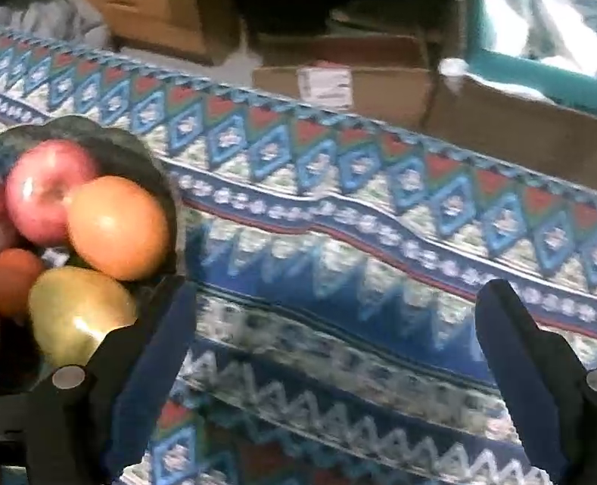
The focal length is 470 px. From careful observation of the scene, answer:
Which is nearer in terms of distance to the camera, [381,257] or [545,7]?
[381,257]

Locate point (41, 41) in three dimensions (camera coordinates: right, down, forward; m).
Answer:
(-0.266, -0.189, 0.389)

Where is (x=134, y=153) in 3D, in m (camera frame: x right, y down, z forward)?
(-0.106, -0.054, 0.284)

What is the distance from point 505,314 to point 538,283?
204 millimetres

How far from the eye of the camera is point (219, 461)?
215 mm

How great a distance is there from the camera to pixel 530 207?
0.28 m

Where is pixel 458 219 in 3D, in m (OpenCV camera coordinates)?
(0.100, -0.013, 0.283)

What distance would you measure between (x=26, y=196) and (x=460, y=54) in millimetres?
424

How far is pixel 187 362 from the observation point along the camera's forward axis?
263mm

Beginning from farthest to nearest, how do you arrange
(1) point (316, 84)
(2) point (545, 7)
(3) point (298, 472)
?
(1) point (316, 84) → (2) point (545, 7) → (3) point (298, 472)

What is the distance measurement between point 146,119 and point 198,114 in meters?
0.04

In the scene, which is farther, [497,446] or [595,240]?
[595,240]

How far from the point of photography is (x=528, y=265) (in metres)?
0.27

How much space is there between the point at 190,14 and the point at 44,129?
558 mm

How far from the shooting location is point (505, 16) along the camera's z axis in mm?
449

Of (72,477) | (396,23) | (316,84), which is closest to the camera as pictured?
(72,477)

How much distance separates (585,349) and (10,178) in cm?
38.3

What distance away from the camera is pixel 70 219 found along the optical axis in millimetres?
253

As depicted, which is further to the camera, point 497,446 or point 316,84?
point 316,84

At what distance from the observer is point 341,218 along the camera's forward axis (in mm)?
267

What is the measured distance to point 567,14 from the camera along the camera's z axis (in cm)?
39.9

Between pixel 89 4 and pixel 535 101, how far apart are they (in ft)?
2.85

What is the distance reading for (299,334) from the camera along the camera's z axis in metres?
0.25
